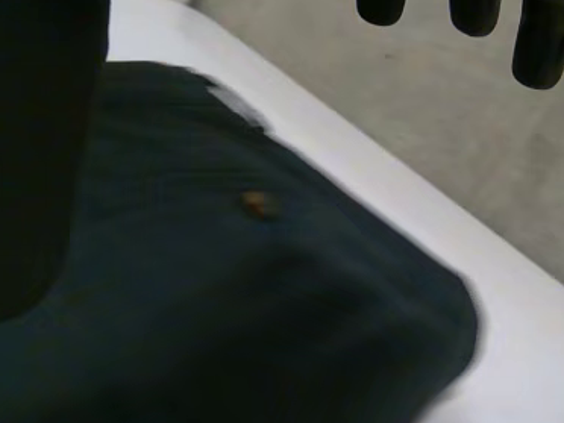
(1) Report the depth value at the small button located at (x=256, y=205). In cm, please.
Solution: 26.2 centimeters
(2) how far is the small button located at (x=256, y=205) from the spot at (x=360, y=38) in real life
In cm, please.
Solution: 59.9 centimeters
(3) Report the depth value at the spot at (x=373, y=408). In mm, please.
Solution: 206 millimeters
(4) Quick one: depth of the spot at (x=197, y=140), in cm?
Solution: 29.4 centimeters
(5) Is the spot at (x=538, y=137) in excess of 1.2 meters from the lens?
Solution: no
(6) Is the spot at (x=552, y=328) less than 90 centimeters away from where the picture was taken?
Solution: yes
